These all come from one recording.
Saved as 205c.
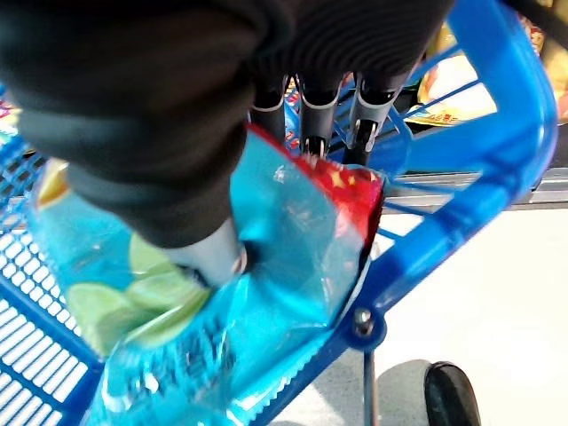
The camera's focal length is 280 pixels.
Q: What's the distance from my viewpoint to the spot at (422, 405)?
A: About 49.8 centimeters.
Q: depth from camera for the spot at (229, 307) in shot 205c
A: About 10.2 centimeters.
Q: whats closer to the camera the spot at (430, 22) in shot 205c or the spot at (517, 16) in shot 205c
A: The spot at (430, 22) in shot 205c.
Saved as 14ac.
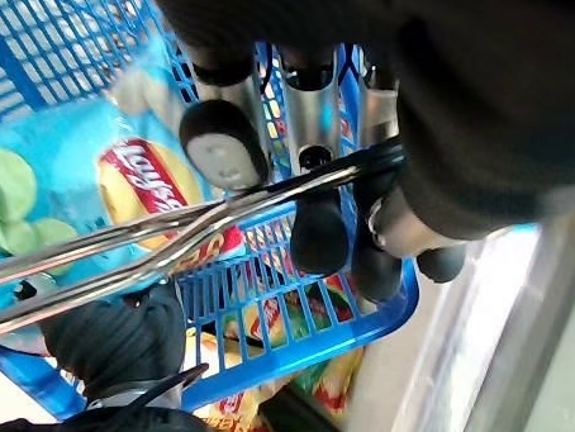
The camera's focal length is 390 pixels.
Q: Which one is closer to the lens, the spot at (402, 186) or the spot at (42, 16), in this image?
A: The spot at (402, 186).
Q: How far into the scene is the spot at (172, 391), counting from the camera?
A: About 25.4 centimeters.
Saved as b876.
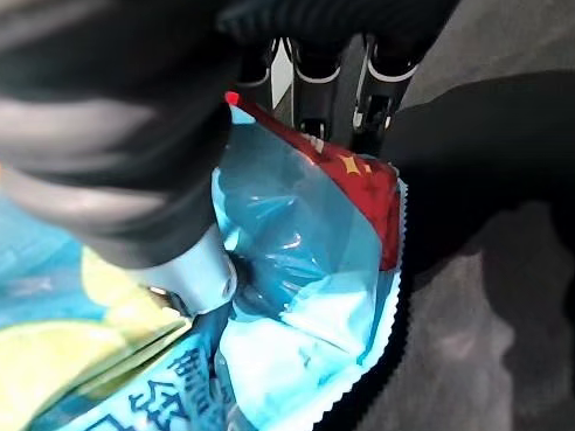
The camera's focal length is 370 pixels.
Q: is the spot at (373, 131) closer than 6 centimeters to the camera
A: No.
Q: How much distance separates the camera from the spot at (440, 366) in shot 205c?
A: About 50.6 centimeters.
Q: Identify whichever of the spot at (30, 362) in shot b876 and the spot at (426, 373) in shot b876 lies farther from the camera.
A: The spot at (426, 373) in shot b876.
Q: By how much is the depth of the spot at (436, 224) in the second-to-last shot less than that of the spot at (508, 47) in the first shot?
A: 5.1 centimeters.
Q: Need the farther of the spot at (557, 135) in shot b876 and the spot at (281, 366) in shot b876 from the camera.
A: The spot at (557, 135) in shot b876.
